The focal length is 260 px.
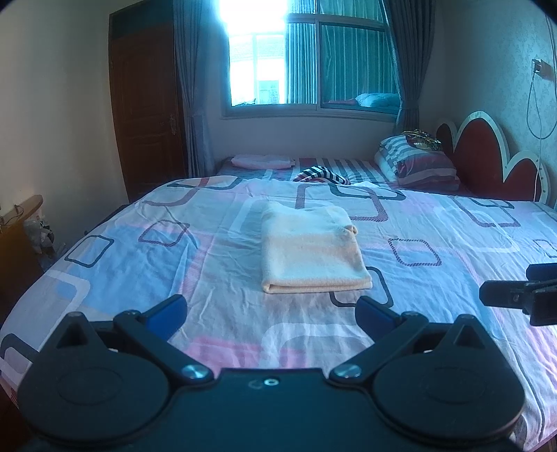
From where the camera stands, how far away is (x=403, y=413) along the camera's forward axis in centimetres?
4.2

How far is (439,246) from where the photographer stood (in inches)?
20.40

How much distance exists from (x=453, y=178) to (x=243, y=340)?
1.818 m

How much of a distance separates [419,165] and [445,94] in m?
1.050

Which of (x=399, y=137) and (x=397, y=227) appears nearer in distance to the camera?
(x=397, y=227)

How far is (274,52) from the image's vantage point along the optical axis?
6.721 feet

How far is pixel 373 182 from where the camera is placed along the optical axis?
5.522ft

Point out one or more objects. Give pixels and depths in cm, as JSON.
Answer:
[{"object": "pink folded cloth", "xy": [261, 161], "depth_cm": 207.9}, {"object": "patterned bedsheet", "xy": [146, 264], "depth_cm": 46.6}, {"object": "striped black-and-white cloth", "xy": [322, 173], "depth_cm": 130.7}, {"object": "cream garment", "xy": [310, 249], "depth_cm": 47.2}, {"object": "red headboard", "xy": [487, 153], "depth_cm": 125.3}]

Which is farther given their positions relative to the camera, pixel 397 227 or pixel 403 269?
pixel 397 227

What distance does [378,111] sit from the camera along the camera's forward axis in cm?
209.0

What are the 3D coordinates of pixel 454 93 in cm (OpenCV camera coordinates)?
(161.9, -127.6, 161.9)

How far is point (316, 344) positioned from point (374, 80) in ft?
8.535

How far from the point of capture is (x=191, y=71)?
72.64 inches

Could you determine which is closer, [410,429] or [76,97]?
[410,429]

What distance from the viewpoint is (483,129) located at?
1254 millimetres

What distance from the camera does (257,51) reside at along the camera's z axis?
6.751 ft

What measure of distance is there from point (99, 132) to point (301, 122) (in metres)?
2.082

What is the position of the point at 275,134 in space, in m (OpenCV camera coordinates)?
(0.025, -0.926, 2.231)
